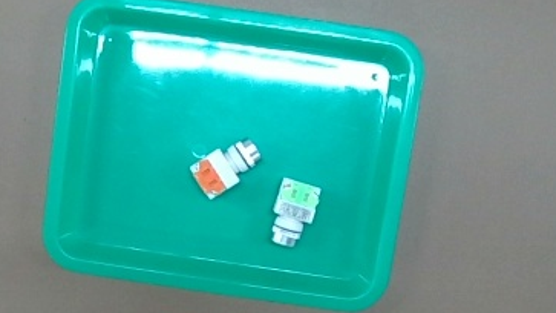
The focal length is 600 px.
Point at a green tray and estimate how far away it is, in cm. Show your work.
Position in the image: (167, 82)
Edge pixels: (56, 127), (405, 176)
Size in the image = sqrt((405 - 56)**2 + (176 - 127)**2) = 352 px
Physical size ~ 32.9 cm
Depth = focal length * physical size / size in the image = 600 * 32.9 / 352 = 56.1 cm
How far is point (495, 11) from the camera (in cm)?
56.1
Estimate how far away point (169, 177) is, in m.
0.586
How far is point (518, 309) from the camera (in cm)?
58.7
